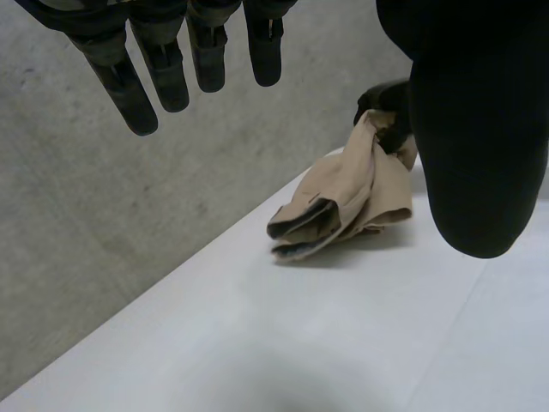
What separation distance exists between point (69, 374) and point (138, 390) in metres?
0.192

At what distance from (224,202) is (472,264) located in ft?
1.772

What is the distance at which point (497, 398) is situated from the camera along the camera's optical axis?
0.209m

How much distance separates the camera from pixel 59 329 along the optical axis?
1.859ft

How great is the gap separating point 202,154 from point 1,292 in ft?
1.382

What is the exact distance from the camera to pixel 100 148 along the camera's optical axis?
608mm

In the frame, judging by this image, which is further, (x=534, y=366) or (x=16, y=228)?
(x=16, y=228)

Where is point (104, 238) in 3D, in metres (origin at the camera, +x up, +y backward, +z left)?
(-0.053, -0.610, 0.312)

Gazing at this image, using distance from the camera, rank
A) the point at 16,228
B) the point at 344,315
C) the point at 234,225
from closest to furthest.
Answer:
1. the point at 344,315
2. the point at 16,228
3. the point at 234,225

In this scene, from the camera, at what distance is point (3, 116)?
1.722 feet

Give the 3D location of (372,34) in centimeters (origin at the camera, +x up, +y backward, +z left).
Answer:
(57.1, -109.5, -31.9)

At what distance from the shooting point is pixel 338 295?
0.363 meters

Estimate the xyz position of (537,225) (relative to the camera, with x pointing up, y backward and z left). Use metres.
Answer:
(-0.016, -0.323, -0.254)

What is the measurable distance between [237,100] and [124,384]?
1.996ft

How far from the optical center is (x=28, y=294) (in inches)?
21.32

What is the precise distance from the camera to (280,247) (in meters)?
0.508

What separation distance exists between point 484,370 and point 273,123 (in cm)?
71.3

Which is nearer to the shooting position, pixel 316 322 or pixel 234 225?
pixel 316 322

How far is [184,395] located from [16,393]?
37.5 cm

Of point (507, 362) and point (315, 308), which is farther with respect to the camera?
point (315, 308)

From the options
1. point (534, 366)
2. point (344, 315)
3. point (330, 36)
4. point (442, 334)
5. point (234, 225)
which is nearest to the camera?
point (534, 366)

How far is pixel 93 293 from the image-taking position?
59.9cm

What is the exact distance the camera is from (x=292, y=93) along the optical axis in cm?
88.3
